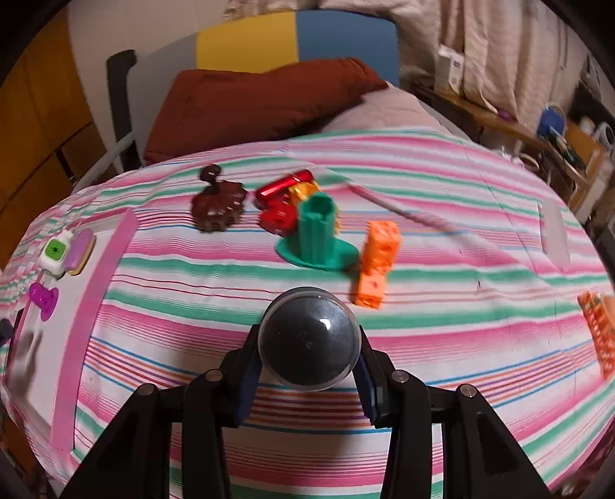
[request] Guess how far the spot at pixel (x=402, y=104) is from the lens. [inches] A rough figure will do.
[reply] 17 inches.
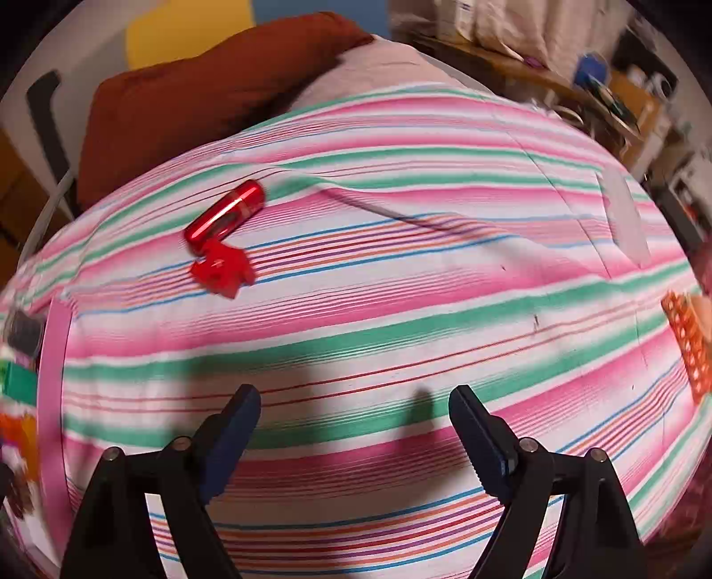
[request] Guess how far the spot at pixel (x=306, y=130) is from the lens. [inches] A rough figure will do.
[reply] 10 inches.
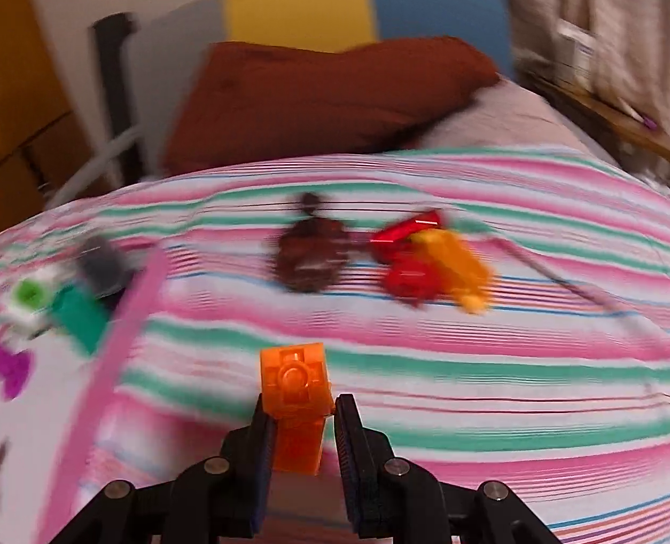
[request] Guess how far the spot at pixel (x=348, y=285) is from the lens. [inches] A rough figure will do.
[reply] 9 inches.
